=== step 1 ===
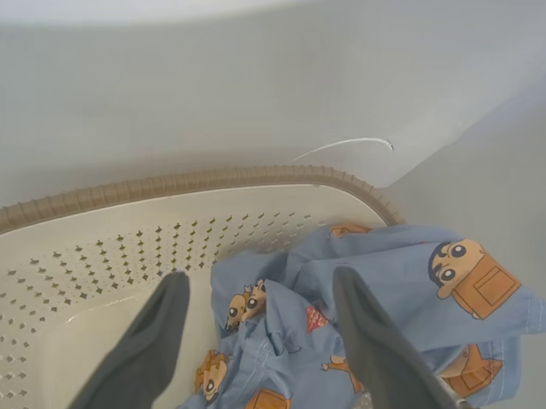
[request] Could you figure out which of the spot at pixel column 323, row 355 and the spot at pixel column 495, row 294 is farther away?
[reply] The spot at pixel column 323, row 355
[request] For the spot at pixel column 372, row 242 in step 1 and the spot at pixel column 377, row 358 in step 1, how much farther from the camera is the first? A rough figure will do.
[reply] 16 centimeters
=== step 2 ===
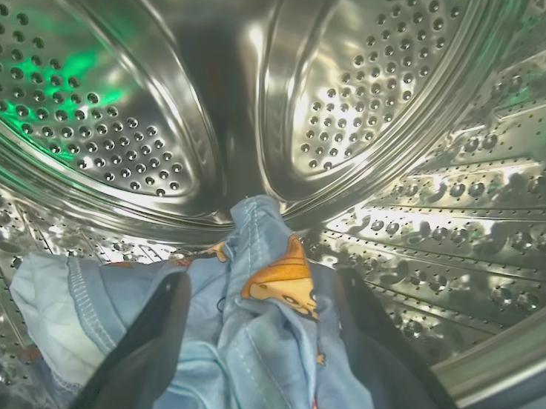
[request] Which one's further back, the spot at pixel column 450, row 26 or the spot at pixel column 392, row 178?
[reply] The spot at pixel column 392, row 178
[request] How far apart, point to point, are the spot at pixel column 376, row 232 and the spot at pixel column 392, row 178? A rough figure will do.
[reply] 5 centimeters
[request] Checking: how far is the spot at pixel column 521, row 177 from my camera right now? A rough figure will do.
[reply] 25 centimeters
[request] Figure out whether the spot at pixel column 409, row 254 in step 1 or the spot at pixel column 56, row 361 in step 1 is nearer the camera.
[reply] The spot at pixel column 409, row 254 in step 1
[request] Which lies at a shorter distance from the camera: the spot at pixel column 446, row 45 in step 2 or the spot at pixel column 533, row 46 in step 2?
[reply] The spot at pixel column 533, row 46 in step 2
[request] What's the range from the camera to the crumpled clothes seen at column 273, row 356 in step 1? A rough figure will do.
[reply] 22 centimeters
